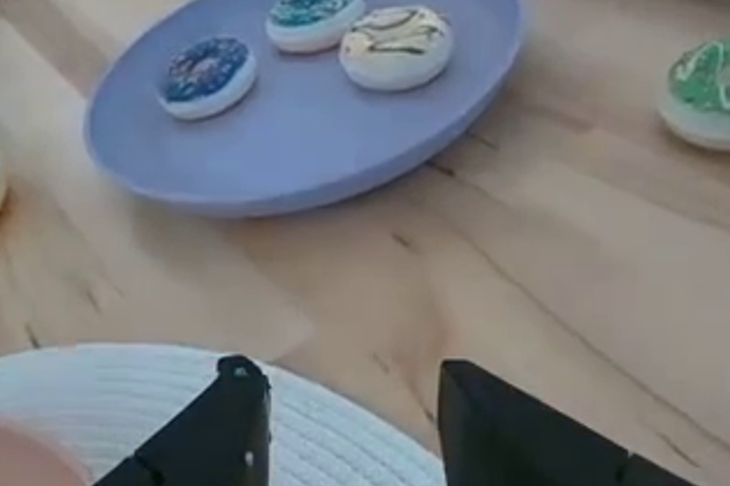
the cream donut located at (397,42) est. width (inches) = 2
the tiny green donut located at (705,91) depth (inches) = 10
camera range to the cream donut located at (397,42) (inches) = 13
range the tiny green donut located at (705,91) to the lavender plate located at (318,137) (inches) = 6
